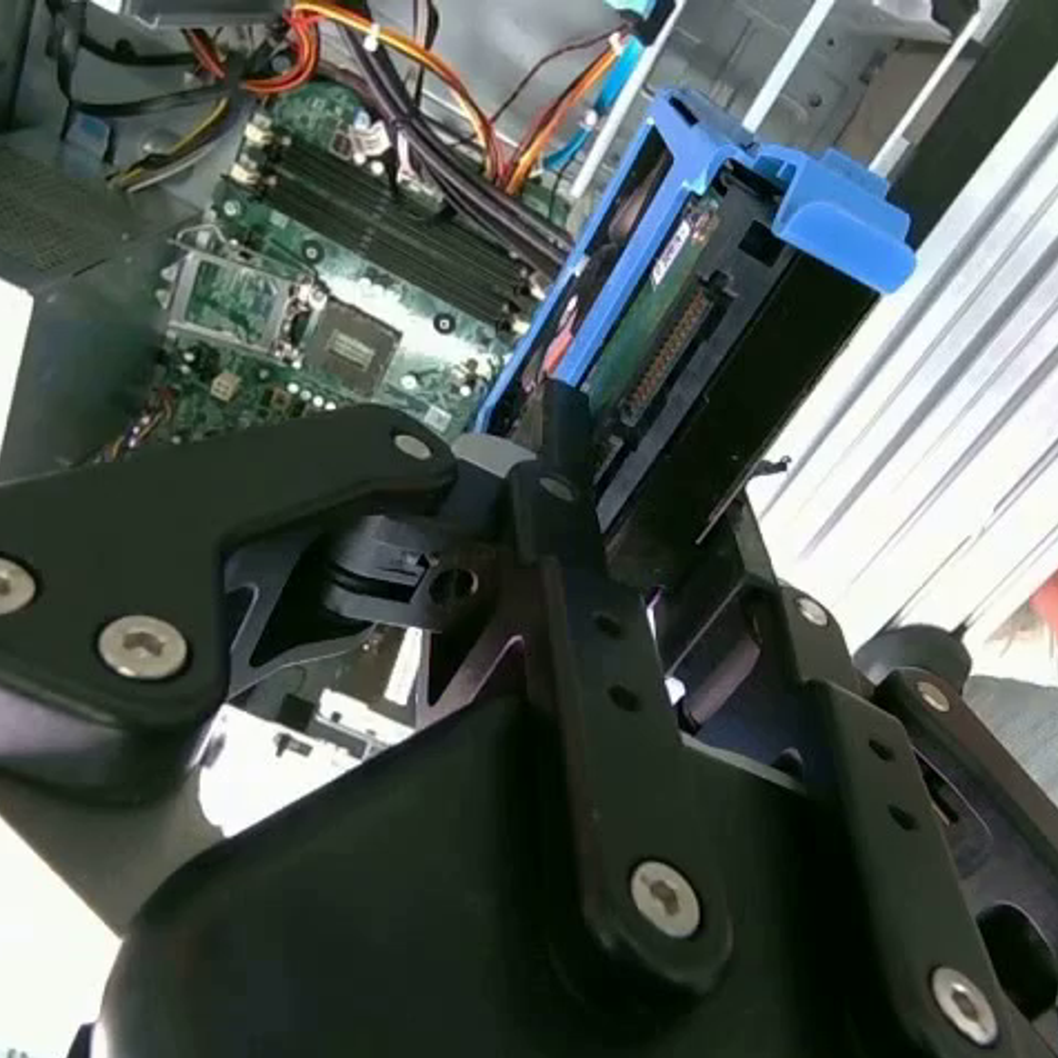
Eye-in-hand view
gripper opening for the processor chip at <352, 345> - 4cm
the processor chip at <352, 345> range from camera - 47cm
